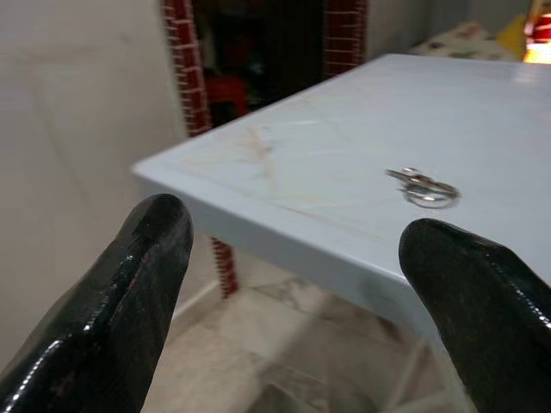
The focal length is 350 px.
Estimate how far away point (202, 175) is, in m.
0.372
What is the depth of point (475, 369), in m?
0.073
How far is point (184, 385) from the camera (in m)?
0.900
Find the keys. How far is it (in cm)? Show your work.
Location: (421, 186)
Opposite edges: (385, 172), (453, 204)
Size in the image = √((453 - 385)² + (204 - 172)²) = 75 px
Actual size ≈ 7.1 cm
Distance = focal length × actual size / size in the image = 350 × 7.1 / 75 = 33.1 cm
